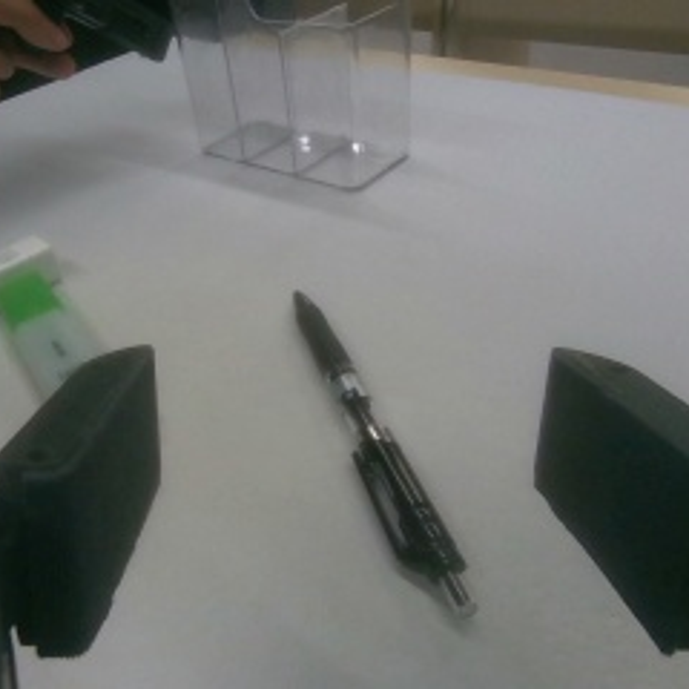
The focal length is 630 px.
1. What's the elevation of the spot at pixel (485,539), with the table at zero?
0.0 cm
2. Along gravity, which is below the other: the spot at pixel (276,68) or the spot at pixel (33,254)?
the spot at pixel (33,254)
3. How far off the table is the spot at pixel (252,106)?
3.8 cm
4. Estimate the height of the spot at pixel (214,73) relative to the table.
5.3 cm
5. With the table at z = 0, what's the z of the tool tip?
8.4 cm
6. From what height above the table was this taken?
16.3 cm
